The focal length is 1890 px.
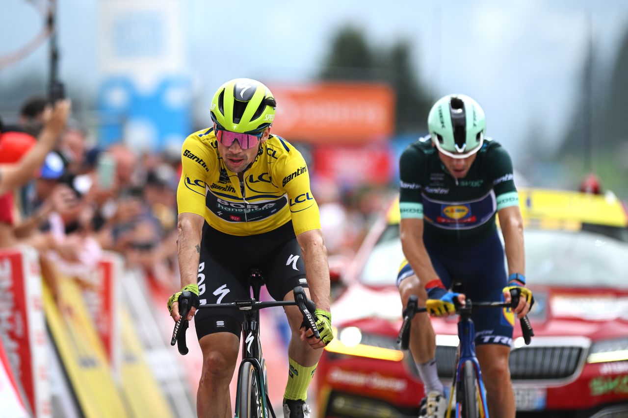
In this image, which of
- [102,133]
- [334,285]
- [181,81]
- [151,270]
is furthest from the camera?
[181,81]

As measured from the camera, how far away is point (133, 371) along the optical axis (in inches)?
667

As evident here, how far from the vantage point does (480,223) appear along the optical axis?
41.1 ft

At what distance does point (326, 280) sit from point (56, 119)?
306 centimetres

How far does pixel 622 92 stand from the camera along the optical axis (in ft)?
222

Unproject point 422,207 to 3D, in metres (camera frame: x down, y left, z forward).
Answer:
(-0.01, -0.72, 12.42)

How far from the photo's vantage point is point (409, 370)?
1340 centimetres

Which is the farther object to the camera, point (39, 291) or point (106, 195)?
point (106, 195)

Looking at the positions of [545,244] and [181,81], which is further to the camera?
[181,81]

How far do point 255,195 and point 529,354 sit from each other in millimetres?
3531

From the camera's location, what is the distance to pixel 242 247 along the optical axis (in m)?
11.1

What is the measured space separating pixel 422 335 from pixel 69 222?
5.18m

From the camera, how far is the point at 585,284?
15.1 m

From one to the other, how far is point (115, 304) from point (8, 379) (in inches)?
221

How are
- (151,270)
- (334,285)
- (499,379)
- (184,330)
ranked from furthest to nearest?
(151,270), (334,285), (499,379), (184,330)

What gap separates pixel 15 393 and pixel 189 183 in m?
1.79

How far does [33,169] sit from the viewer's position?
12.5 metres

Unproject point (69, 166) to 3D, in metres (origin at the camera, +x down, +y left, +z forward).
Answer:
(-0.35, 2.04, 15.77)

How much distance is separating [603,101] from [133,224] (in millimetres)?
40969

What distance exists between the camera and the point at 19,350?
42.4 feet

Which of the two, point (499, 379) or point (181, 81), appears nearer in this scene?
point (499, 379)

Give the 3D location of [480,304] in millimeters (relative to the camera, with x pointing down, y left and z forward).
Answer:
(573, -998, 11297)

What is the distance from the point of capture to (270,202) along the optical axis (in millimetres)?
10969
